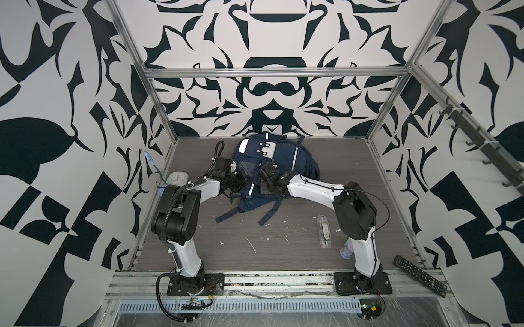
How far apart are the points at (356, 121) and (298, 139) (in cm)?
34.6
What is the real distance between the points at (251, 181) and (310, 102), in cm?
53.7
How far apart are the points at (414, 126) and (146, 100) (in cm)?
125.9
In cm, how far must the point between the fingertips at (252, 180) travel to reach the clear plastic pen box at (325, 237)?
39.9
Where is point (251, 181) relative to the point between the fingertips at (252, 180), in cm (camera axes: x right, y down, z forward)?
-0.3, 0.3, -2.1
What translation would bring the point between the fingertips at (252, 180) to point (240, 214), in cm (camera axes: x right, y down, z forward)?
-5.0, 14.9, -4.6
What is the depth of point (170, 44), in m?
0.872
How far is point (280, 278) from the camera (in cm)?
77.6
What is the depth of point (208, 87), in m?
1.035
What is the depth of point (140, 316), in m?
0.695
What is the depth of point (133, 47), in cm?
86.2
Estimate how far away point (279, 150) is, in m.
1.077
